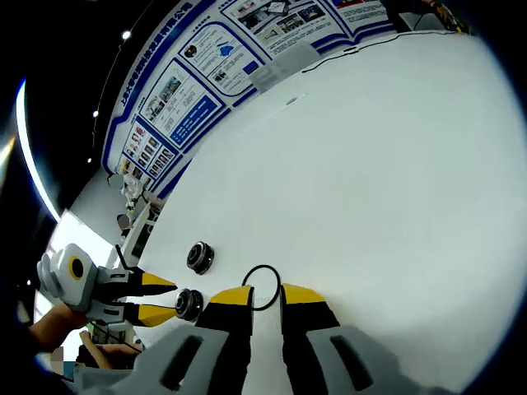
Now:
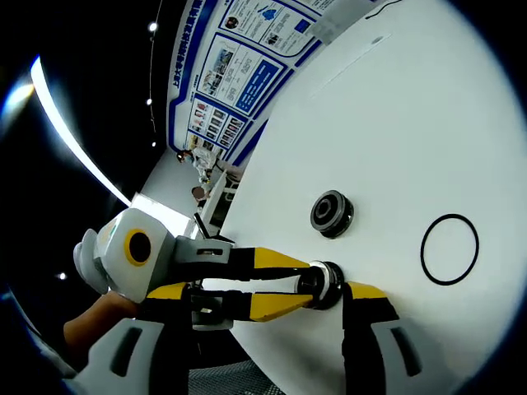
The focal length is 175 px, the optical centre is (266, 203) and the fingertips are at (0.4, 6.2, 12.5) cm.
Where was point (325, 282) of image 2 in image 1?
[188, 303]
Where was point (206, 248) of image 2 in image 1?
[115, 274]
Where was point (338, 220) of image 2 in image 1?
[199, 262]
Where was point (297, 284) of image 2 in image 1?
[177, 302]
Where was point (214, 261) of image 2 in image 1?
[120, 281]
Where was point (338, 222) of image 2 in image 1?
[199, 263]
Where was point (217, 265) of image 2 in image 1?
[122, 283]
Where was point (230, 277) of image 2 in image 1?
[136, 294]
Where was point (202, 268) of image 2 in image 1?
[113, 287]
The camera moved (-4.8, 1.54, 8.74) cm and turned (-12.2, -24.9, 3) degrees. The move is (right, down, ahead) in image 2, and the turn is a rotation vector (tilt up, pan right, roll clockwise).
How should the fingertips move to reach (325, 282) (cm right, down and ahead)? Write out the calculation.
Match in image 1: (188, 303)
Lens distortion: too large to triangulate
Depth by eye ~ 11.8 cm
Right of the camera ~ 4.5 cm
Down from the camera ~ 6.0 cm
From the fingertips = (right, down, depth) - fingertips = (4.5, 6.0, 11.8) - (0.4, 6.2, 12.5) = (4.1, -0.2, -0.7) cm
Between the fingers? maybe
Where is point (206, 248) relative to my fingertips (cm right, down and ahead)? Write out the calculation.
Match in image 1: (115, 274)
Lens distortion: too large to triangulate
Depth by eye ~ 15.1 cm
Right of the camera ~ -5.6 cm
Down from the camera ~ 4.2 cm
From the fingertips = (right, down, depth) - fingertips = (-5.6, 4.2, 15.1) - (0.4, 6.2, 12.5) = (-6.0, -2.0, 2.6) cm
Between the fingers? no
